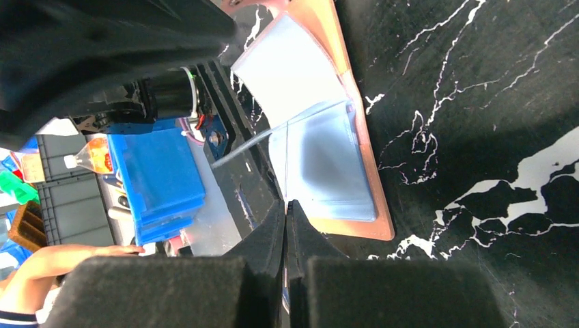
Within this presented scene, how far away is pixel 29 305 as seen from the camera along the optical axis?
86.5 cm

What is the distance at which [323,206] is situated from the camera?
21.0cm

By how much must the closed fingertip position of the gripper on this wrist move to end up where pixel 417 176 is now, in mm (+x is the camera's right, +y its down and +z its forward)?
(67, -14, 2)

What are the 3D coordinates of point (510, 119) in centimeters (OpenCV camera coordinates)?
(8.4, -1.8, 11.2)

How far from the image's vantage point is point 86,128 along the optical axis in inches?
12.13

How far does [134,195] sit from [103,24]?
0.364m

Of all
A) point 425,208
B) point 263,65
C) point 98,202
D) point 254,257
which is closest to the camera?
point 254,257

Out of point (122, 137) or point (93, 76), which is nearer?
point (93, 76)

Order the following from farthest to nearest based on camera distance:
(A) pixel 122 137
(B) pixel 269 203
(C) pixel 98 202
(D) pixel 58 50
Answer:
(C) pixel 98 202
(A) pixel 122 137
(B) pixel 269 203
(D) pixel 58 50

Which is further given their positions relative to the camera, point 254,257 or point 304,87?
point 304,87

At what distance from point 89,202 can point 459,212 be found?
2366 mm

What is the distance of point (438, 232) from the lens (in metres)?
0.149

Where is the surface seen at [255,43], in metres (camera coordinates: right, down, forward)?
(-0.026, -0.094, 0.225)

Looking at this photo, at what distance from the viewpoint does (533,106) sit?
0.105 meters

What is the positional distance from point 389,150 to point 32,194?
2490 millimetres

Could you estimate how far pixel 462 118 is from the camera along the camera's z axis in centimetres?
12.6

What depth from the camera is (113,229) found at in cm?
196.4

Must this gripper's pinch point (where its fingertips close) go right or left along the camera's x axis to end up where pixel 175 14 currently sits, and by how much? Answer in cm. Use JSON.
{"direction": "left", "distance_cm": 5.5}

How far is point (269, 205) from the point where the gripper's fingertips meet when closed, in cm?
16.5

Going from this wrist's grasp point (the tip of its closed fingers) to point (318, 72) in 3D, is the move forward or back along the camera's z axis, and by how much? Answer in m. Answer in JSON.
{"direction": "forward", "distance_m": 0.034}

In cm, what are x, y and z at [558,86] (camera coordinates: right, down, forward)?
(9.0, -2.7, 9.8)

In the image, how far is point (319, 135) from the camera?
0.196 meters

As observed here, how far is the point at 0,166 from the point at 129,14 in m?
2.598

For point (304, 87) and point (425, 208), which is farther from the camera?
point (304, 87)

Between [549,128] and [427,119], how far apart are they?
1.82 inches

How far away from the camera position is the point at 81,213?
1953 millimetres

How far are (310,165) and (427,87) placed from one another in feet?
0.320
